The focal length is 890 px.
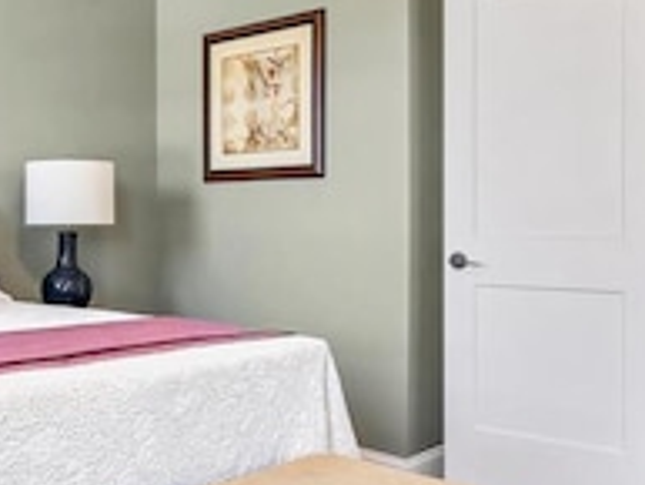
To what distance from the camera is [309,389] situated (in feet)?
7.84

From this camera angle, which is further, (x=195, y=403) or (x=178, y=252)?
(x=178, y=252)

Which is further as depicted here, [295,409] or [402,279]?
[402,279]

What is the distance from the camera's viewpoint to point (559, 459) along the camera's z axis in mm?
3420

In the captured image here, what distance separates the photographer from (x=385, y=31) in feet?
12.4

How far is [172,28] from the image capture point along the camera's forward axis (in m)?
4.48

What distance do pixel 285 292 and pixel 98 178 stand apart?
1.00 m

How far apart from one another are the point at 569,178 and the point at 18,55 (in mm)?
2334

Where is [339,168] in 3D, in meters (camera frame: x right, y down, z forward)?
(0.04, -0.31, 3.94)

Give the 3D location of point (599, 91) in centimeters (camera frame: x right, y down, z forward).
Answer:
(92, -52, 335)

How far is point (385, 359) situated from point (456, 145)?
2.98ft

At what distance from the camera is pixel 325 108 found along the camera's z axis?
156 inches

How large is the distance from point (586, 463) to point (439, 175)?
4.18ft

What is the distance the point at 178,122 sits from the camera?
4455 mm

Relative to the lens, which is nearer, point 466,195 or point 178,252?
point 466,195

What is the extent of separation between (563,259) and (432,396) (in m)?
0.85

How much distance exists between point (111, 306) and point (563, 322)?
2.02 m

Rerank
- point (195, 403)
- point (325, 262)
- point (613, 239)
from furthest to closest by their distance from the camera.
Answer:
1. point (325, 262)
2. point (613, 239)
3. point (195, 403)

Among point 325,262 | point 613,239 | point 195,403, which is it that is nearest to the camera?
point 195,403

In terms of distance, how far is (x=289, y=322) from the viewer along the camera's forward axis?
4.07 m

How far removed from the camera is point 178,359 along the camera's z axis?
2.06 metres

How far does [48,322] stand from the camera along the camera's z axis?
259 cm

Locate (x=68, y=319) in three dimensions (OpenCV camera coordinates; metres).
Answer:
(-0.81, 0.24, 2.70)
